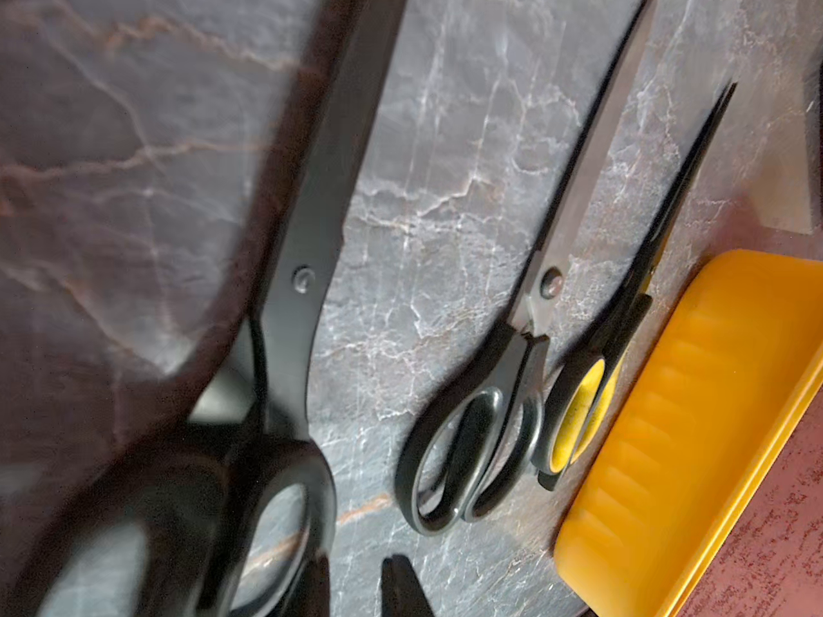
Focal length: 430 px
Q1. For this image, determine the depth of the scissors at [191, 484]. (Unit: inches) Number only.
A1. 3

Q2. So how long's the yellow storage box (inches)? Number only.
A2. 8

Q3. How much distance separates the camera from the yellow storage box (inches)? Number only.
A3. 8

